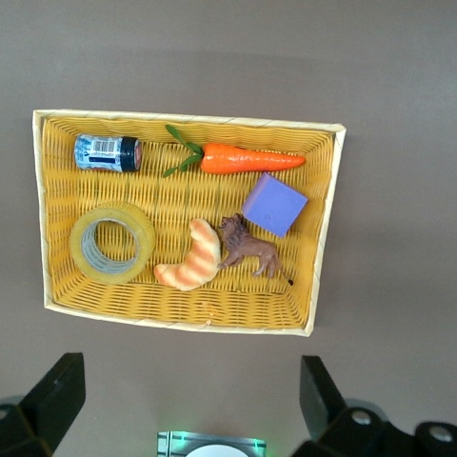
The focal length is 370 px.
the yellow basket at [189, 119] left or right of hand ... left
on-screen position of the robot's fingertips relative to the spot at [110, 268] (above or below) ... below
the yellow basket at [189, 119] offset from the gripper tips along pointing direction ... 12.2 in
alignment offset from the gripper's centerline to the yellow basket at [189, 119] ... 0.9 in to the left, 6.3 in up
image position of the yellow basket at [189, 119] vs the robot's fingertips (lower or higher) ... higher
